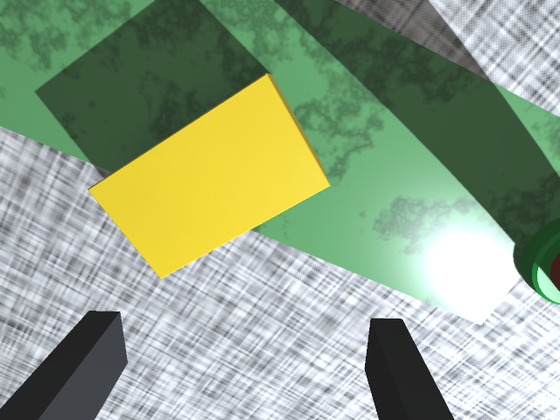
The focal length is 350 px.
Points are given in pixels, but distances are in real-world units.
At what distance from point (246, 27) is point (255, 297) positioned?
25.2 cm

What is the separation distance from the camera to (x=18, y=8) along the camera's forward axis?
0.273m

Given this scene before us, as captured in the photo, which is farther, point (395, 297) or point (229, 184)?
point (395, 297)

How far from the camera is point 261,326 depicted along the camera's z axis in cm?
37.6

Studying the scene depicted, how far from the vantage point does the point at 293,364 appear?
0.394m

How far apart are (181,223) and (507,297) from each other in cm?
33.4

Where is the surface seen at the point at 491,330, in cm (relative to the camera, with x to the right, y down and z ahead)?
(22.7, 12.9, 37.2)

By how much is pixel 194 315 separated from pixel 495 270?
1.027 ft

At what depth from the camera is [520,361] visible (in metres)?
0.386

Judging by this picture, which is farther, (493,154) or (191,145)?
(493,154)

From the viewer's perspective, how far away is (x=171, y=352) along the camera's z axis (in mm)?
391

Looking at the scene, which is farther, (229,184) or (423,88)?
(423,88)

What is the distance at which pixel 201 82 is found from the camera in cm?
28.9

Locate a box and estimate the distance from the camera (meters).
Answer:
[213,178], 0.232 meters

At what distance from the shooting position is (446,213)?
0.325 meters

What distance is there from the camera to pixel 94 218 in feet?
1.101

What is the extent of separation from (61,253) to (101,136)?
133 mm

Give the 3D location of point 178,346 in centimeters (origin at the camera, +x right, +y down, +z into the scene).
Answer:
(-11.3, 15.3, 38.8)
